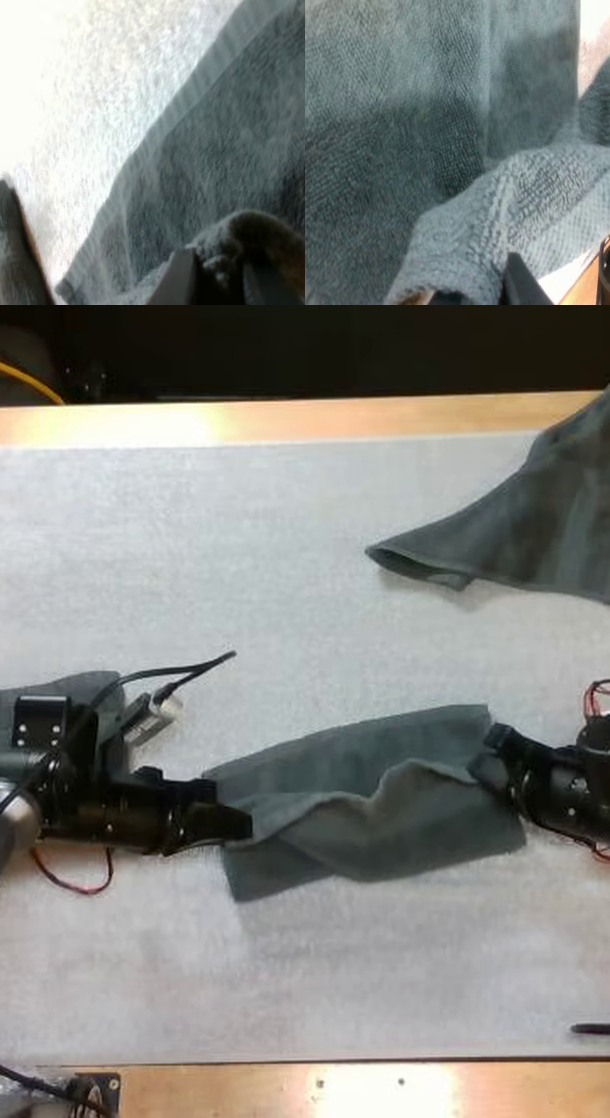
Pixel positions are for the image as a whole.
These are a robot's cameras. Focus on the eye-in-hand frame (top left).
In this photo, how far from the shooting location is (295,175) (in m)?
0.18

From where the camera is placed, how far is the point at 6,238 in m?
0.42

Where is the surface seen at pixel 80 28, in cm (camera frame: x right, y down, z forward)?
(-4.3, -7.4, 30.1)

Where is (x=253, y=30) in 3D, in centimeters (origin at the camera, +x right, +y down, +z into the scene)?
(3.7, -4.5, 18.1)

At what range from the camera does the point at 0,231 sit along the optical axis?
43.0cm

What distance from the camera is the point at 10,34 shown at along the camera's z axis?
394 mm

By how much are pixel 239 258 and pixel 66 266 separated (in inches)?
11.63

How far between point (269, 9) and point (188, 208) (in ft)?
0.33

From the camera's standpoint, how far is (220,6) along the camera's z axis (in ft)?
0.65

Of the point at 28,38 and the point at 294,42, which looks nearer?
the point at 294,42

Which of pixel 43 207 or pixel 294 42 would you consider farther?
pixel 43 207

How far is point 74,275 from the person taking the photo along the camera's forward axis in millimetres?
356

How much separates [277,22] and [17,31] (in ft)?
0.85

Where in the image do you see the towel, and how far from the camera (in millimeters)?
(219, 283), 102 millimeters

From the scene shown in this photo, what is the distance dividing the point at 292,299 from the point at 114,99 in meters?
0.21

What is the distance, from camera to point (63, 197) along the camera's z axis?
0.37 meters

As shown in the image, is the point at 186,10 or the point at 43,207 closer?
the point at 186,10

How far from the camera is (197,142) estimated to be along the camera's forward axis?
21.5 cm
